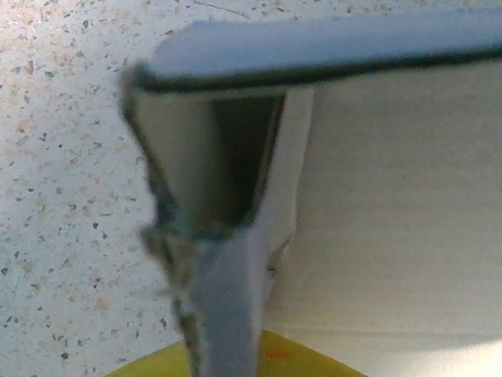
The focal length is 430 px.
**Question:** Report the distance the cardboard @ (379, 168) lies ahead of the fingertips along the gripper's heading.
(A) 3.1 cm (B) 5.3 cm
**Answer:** (B)

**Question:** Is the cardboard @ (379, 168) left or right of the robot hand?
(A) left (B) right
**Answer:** (B)

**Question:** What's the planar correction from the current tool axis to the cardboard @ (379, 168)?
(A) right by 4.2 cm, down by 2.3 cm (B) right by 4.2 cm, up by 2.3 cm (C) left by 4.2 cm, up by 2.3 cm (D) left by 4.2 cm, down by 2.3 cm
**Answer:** (B)

